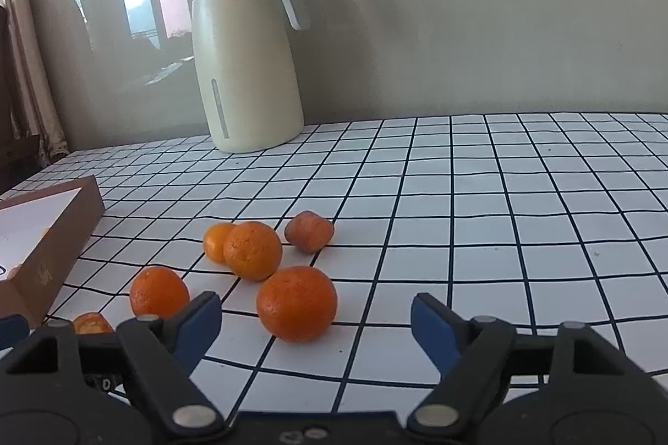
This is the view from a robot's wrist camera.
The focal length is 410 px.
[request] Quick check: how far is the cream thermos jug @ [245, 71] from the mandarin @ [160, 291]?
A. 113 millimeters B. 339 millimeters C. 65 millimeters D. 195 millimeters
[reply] B. 339 millimeters
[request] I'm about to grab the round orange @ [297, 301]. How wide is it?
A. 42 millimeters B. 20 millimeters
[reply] A. 42 millimeters
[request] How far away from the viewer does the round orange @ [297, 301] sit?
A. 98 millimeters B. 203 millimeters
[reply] B. 203 millimeters
